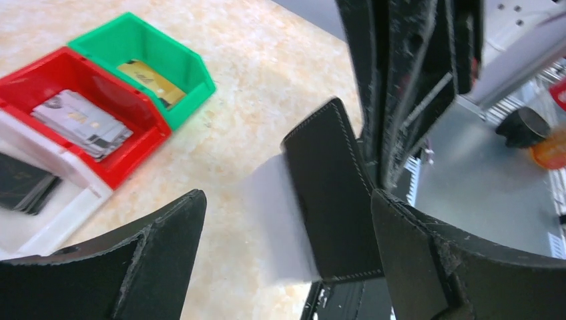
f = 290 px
[request] Could you figure out which of the card holder at x=331, y=183 and the green bin is farther away?
[reply] Looks like the green bin.
[request] What distance is the gold card from the camera at?
[reply] Its depth is about 19.8 in.
[request] longest dimension the card holder at x=331, y=183
[reply] Looks like 4.0 in.
